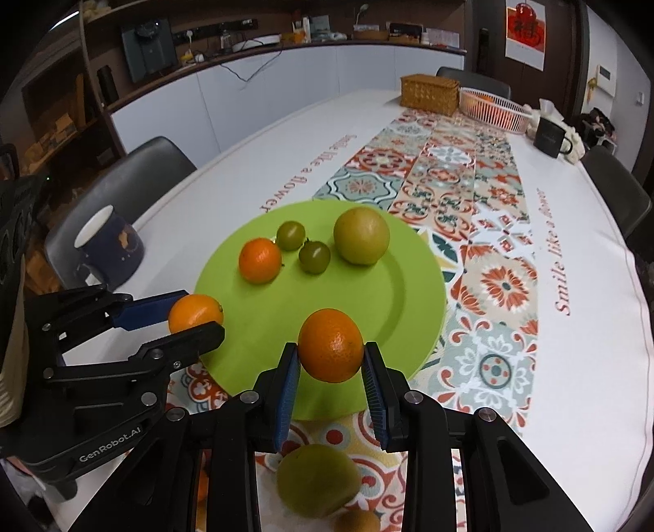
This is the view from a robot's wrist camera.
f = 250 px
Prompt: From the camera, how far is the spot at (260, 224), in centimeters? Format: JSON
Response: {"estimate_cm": 25.8}

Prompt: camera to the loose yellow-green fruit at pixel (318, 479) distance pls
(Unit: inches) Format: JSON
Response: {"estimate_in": 3.9}

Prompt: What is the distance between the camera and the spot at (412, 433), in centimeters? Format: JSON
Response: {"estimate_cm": 6.3}

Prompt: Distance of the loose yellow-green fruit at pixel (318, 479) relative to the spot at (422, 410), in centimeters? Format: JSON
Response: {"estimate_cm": 7.6}

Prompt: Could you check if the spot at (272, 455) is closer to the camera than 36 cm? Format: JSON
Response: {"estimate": true}

